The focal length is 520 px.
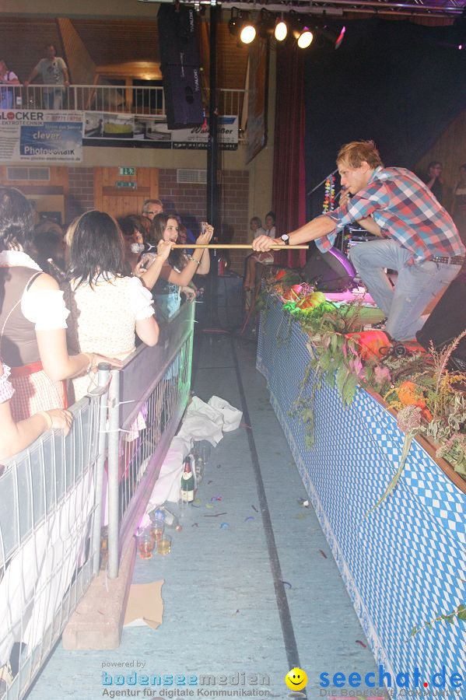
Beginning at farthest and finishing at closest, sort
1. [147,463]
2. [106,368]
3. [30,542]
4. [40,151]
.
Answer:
[40,151] → [147,463] → [106,368] → [30,542]

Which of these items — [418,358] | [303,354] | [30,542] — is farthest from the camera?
[303,354]

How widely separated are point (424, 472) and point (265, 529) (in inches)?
66.8

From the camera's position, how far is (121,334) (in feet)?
8.30

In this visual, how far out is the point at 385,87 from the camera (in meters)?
6.72

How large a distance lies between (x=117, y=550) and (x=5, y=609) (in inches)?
37.7

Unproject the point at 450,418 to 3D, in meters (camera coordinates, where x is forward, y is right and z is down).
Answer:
(1.70, 0.71, 0.23)

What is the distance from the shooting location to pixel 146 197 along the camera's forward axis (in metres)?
12.5

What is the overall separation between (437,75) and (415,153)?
90 cm

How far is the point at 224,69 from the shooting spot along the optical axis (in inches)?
500

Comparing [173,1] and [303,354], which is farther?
[173,1]

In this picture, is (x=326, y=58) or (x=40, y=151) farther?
(x=40, y=151)

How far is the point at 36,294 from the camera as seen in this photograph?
1.87 metres

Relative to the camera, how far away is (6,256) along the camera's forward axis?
1.96m

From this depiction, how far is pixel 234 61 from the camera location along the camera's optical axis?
1239 centimetres

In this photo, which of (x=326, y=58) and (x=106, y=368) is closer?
(x=106, y=368)

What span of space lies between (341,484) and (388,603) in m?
0.74

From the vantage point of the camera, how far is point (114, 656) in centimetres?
204

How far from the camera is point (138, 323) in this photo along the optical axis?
2.52m

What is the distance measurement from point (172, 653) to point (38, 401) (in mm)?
1137

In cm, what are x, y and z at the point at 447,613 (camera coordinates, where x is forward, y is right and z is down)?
(137, 57, 70)

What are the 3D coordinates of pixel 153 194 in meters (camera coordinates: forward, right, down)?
(12.36, -1.89, -3.72)

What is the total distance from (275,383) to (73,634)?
10.7 ft
